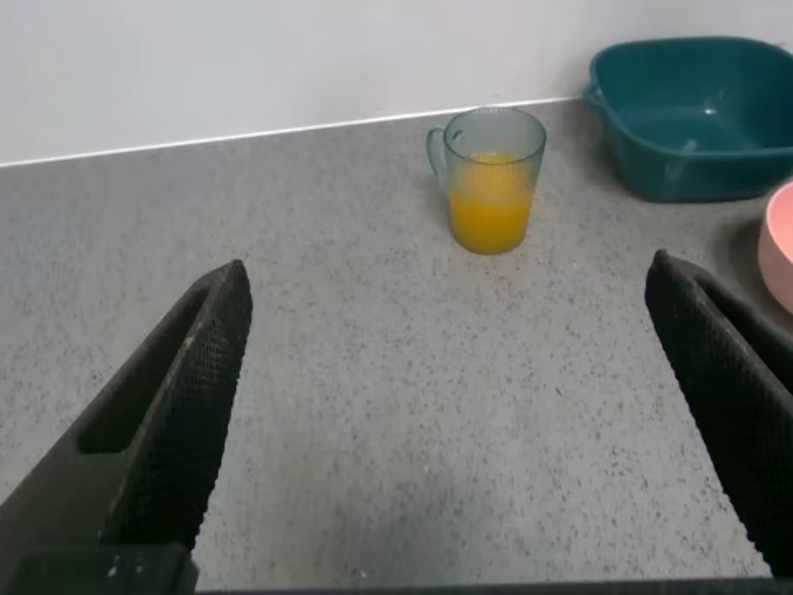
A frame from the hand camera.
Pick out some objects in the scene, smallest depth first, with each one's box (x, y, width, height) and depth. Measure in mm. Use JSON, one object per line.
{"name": "orange juice", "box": [449, 152, 85, 103], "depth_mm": 448}
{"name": "glass mug", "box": [426, 107, 121, 148], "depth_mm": 476}

